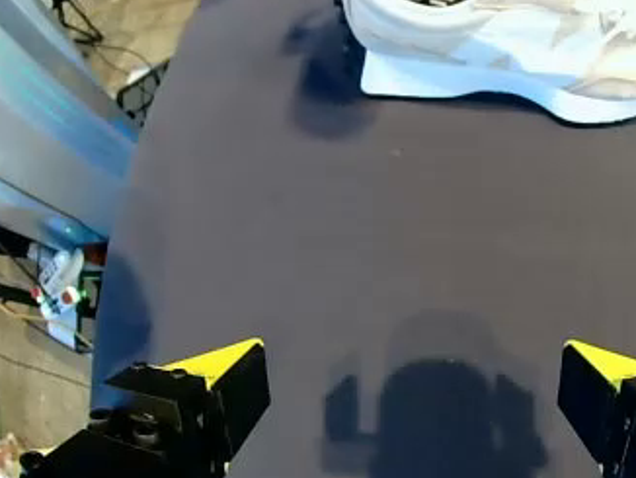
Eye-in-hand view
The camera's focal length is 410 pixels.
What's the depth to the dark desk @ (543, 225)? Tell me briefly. Roughly 23 centimetres from the viewpoint.
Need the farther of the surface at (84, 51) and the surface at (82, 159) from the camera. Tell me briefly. The surface at (84, 51) is further away.
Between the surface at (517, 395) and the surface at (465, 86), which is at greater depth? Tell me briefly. It's the surface at (465, 86).
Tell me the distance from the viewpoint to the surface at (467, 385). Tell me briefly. It's roughly 23 centimetres from the lens.
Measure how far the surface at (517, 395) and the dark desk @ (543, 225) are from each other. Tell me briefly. Around 11 centimetres.
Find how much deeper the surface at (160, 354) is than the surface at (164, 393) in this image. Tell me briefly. The surface at (160, 354) is 22 centimetres farther back.
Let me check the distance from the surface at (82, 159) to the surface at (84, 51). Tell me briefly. roughly 178 centimetres
